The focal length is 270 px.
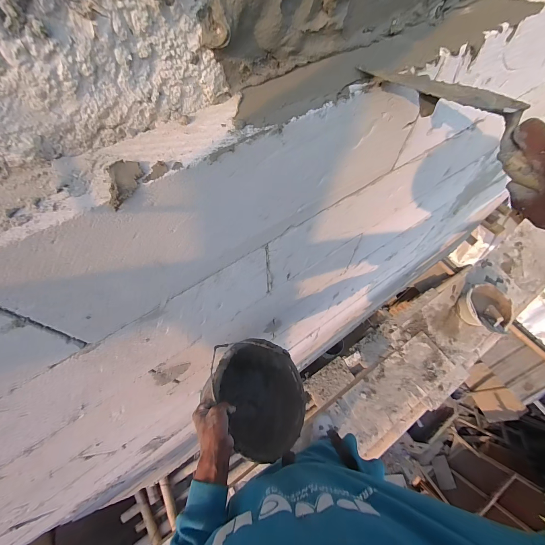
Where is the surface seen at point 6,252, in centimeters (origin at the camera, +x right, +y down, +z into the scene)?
(-21.6, -1.6, 21.8)

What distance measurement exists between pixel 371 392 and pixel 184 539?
1.148 metres

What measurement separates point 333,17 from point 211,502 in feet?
2.171

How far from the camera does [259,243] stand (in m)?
0.447

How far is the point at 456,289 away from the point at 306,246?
4.485ft

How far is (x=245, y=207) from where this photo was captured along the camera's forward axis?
35.7cm

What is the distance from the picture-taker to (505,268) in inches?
62.81

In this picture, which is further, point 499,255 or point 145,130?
point 499,255

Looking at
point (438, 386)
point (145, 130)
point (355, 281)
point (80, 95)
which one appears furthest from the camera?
point (438, 386)

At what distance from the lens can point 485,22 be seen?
1.303 ft

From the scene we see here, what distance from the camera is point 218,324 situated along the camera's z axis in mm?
589

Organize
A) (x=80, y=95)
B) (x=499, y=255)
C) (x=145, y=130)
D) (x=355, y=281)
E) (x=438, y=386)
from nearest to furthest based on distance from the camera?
1. (x=80, y=95)
2. (x=145, y=130)
3. (x=355, y=281)
4. (x=438, y=386)
5. (x=499, y=255)

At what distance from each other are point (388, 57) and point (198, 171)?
0.981 ft

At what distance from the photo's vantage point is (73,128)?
253 millimetres

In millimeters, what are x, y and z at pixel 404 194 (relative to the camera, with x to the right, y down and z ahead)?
(337, -198, 686)

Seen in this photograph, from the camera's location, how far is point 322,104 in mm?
305

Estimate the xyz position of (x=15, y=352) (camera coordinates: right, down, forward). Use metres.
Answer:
(-0.286, 0.089, 0.300)

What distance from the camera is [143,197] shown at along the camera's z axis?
255 millimetres

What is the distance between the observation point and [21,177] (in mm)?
247

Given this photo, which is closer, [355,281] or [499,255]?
[355,281]

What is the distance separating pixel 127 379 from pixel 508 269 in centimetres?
200.0

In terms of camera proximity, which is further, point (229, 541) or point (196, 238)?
point (196, 238)

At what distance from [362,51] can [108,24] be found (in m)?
0.299
